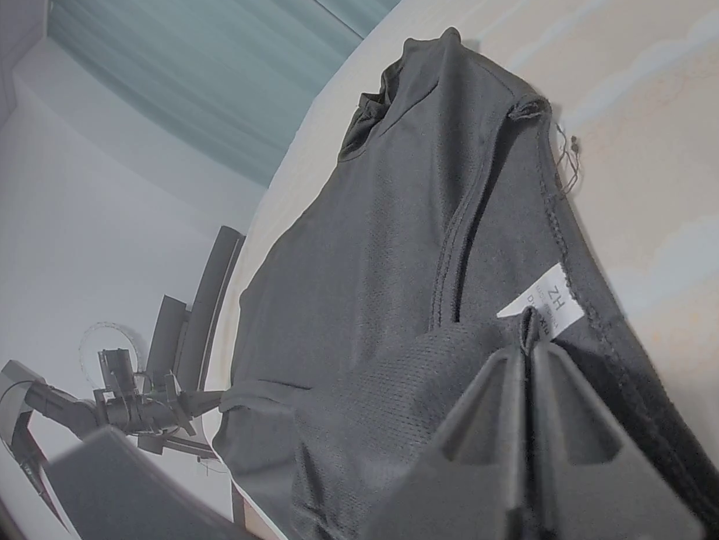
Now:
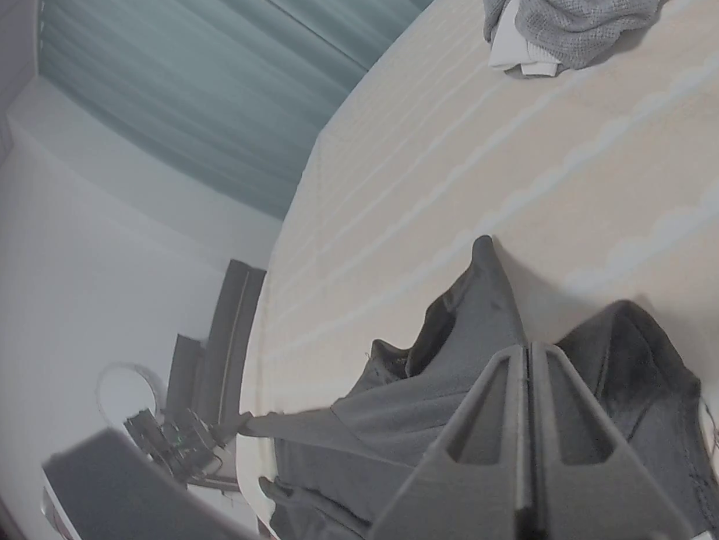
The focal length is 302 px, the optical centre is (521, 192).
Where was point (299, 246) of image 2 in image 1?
[283, 182]
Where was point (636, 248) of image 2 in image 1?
[524, 47]
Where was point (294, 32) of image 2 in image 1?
[298, 0]
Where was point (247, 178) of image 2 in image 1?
[242, 145]
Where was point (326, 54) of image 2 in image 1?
[327, 23]
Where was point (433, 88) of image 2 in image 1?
[414, 24]
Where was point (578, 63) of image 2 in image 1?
out of view
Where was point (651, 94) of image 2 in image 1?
out of view
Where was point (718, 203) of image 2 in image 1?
[588, 4]
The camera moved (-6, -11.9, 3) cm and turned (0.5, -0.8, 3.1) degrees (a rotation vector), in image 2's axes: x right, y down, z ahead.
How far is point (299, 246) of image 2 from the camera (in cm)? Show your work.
In image 1: (283, 182)
Lens distortion: too large to triangulate
Depth ≈ 63.2 cm
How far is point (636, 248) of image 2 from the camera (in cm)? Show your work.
In image 1: (524, 47)
Lens distortion: too large to triangulate
Depth ≈ 15.1 cm
